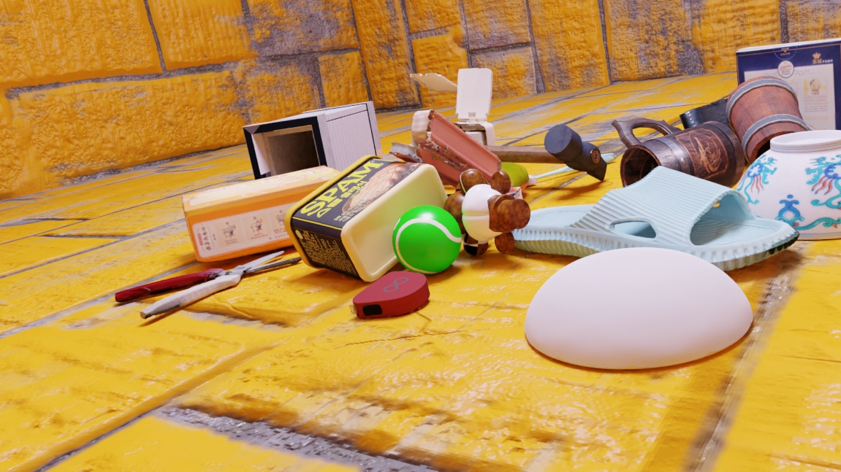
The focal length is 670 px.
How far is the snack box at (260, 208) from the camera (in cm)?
85.5
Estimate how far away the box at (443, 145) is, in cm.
76.4
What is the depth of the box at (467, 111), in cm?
108.3
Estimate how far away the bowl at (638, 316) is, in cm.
45.2
